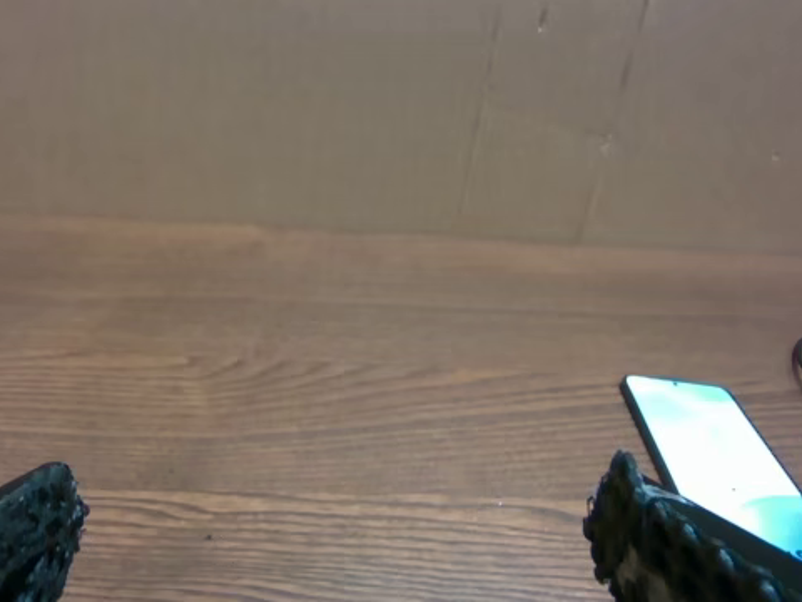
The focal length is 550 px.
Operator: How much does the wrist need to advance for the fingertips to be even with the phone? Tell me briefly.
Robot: About 7.0 inches.
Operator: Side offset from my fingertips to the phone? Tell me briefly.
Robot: 9.0 inches to the right.
